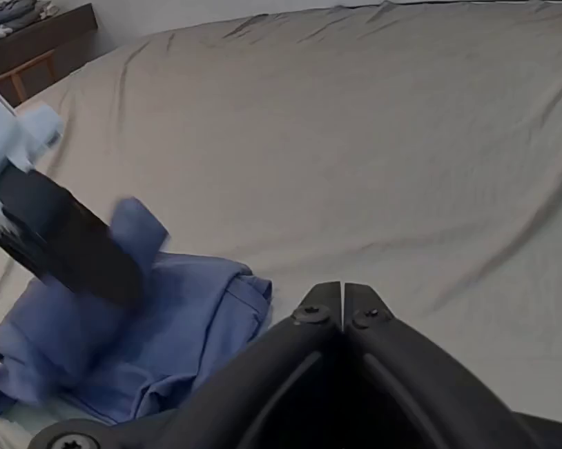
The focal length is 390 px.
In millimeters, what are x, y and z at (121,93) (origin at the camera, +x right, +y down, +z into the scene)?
(-435, -324, 960)

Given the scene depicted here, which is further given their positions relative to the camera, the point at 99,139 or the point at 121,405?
the point at 99,139

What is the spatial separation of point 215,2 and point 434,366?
166.9 centimetres

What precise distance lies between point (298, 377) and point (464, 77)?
2.214 feet

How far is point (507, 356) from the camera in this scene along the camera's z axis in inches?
9.71

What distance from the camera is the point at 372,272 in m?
0.35

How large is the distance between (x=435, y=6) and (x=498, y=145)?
0.90m

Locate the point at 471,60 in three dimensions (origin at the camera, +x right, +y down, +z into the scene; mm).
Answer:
(372, -311, 654)

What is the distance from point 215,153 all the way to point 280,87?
0.25 m

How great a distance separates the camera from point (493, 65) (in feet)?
2.03

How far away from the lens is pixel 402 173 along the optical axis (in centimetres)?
44.2

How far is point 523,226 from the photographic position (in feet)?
1.07

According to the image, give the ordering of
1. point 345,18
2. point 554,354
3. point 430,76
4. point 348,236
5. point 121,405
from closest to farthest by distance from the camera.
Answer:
point 554,354, point 121,405, point 348,236, point 430,76, point 345,18

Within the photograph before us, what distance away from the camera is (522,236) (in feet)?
1.05

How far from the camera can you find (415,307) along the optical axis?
1.002 ft

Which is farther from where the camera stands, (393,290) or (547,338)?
(393,290)

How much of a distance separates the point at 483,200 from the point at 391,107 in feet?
0.86

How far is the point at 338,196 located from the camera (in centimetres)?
44.2

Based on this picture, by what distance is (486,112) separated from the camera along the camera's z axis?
498 mm

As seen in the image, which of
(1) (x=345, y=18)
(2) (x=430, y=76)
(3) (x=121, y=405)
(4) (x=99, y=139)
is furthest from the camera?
(1) (x=345, y=18)

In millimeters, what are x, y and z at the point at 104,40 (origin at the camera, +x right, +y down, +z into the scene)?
(-953, -884, 1765)

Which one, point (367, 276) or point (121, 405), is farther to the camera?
point (367, 276)

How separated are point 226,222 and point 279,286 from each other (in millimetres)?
124
